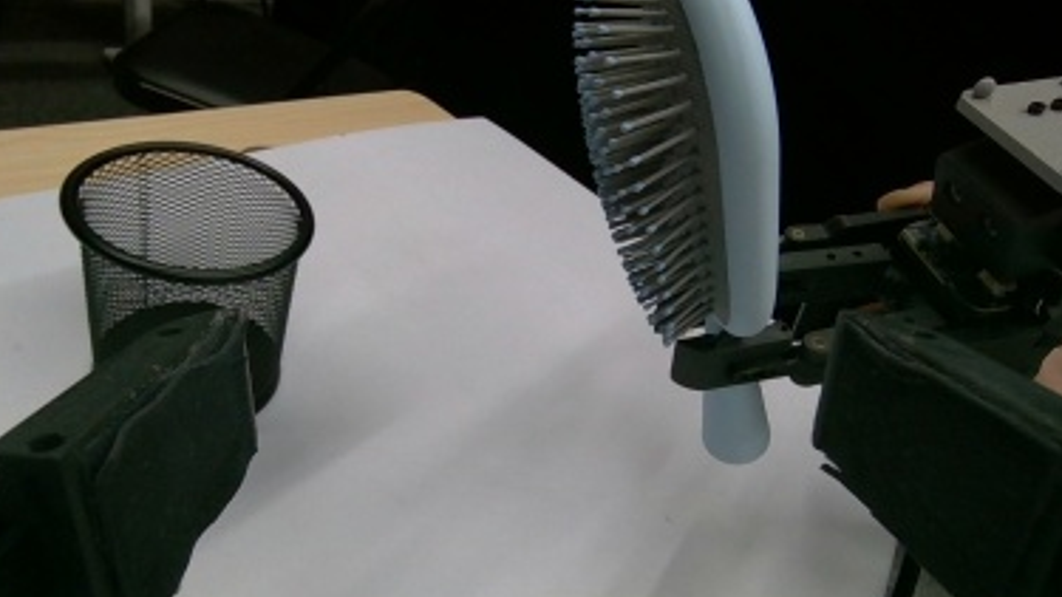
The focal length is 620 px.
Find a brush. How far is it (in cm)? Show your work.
Pixel: (672, 69)
Edge pixels: (595, 172), (778, 153)
Size in pixels = √((778 - 595)² + (172 - 153)²) = 184 px
Actual size ≈ 4.5 cm
Depth = focal length · actual size / size in pixels = 620 · 4.5 / 184 = 15.2 cm
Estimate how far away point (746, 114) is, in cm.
14.1
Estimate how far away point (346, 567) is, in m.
0.260
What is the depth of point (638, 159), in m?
0.158
